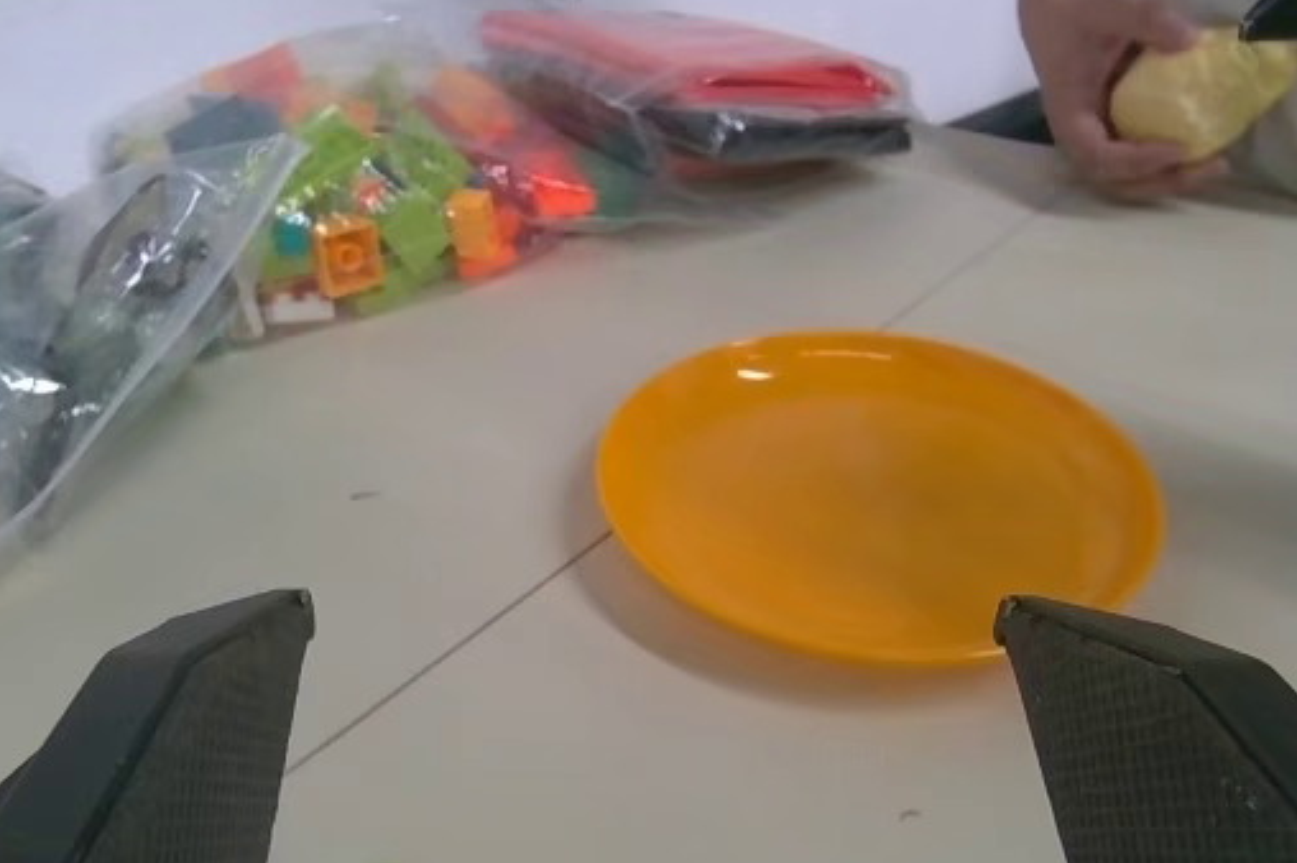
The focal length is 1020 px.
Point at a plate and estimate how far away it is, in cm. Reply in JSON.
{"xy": [882, 491], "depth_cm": 37.9}
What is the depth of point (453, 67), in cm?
64.7
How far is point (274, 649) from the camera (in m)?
0.092
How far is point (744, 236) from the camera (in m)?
0.580
